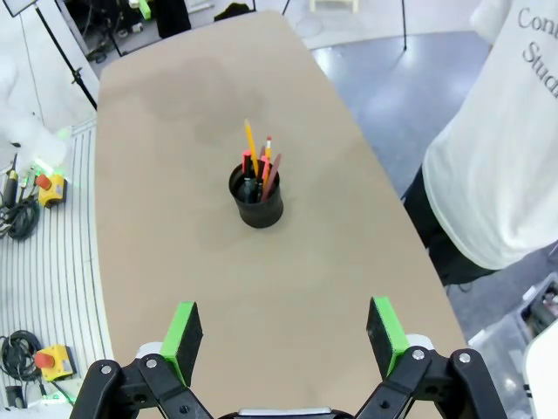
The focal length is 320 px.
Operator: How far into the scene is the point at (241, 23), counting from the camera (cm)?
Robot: 85.1 centimetres.
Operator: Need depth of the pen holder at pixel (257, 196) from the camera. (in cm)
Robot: 53.7 centimetres.
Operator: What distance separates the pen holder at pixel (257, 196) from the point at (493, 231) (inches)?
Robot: 18.4 inches.
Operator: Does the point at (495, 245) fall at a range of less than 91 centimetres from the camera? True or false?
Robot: True.
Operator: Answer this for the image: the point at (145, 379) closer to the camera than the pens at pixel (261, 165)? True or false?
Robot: True.
